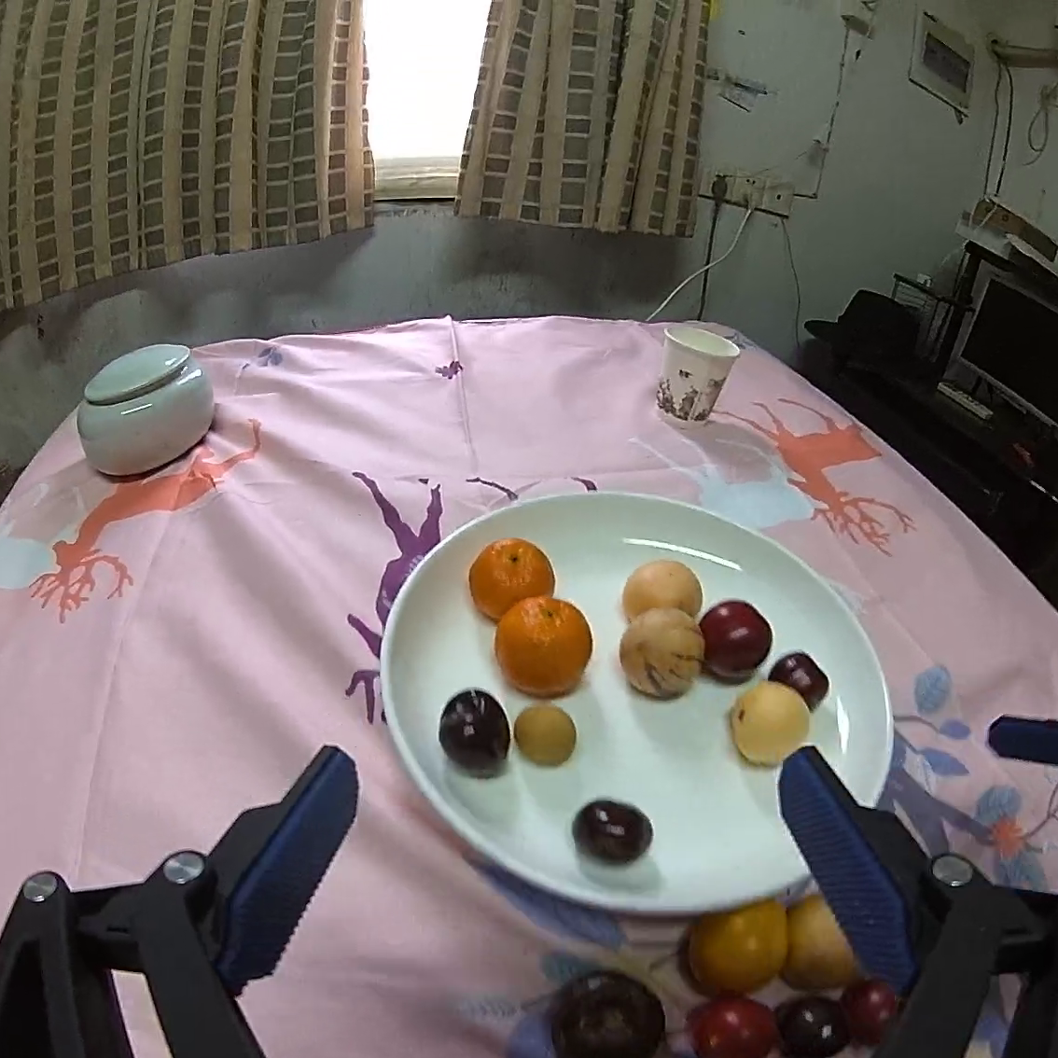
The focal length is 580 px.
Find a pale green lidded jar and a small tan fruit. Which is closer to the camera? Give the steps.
Pale green lidded jar: pixel (146, 409), depth ≈ 36.1 cm
Small tan fruit: pixel (546, 735), depth ≈ 23.7 cm
Comparison: 23.7 < 36.1
Closer: small tan fruit
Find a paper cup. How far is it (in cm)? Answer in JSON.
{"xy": [698, 376], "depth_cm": 47.7}
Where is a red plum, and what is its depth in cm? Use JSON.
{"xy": [737, 640], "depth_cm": 27.6}
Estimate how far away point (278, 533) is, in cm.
34.3
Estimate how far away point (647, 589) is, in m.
0.303
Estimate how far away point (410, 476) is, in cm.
40.8
